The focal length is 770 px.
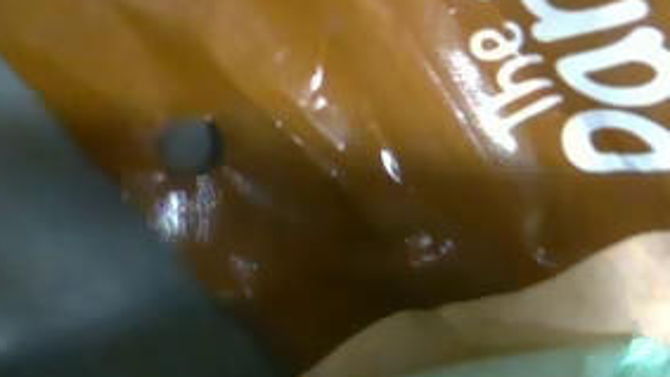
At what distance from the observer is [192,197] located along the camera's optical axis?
0.278 feet

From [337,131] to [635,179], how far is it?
0.101ft

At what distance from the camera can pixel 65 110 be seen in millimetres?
82

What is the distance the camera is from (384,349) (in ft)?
0.30

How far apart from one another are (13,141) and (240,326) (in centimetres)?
3.5

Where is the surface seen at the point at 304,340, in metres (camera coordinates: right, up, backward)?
(-0.004, -0.018, -0.093)

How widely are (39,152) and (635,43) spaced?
0.06m

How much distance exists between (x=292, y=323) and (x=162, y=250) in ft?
0.06

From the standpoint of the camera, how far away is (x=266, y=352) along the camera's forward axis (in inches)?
3.68

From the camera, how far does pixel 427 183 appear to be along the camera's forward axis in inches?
3.27

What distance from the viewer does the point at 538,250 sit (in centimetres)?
8.8

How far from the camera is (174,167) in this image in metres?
0.08

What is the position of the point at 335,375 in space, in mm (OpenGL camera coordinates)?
(0, -23, -93)

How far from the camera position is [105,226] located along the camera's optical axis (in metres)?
0.09

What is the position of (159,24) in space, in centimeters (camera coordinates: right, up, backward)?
(-1.8, 1.7, -7.9)

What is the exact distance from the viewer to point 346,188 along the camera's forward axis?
84 mm

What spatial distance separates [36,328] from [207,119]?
3.4 cm
